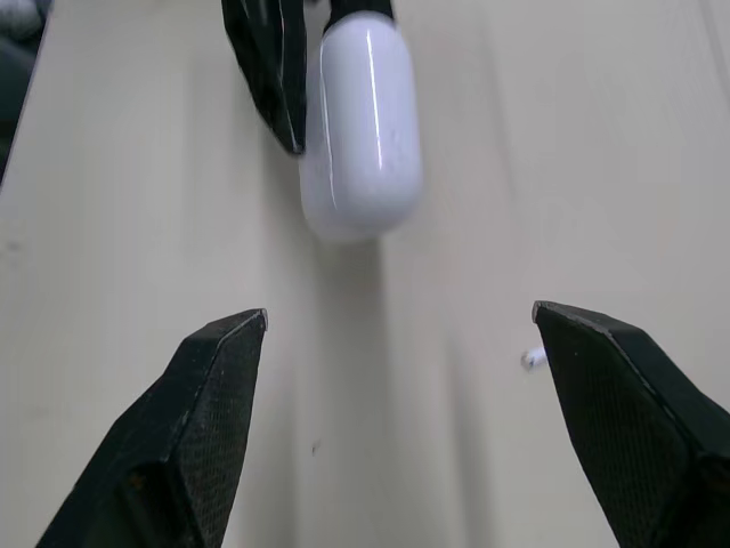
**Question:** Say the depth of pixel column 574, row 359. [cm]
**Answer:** 8.5 cm

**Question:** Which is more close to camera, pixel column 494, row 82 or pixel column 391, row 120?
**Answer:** pixel column 391, row 120

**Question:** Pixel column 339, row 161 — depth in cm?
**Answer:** 11.1 cm

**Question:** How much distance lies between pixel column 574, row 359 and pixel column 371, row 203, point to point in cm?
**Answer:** 5.7 cm

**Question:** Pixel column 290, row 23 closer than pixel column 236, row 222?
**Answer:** yes

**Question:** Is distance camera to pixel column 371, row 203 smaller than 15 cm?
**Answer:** yes

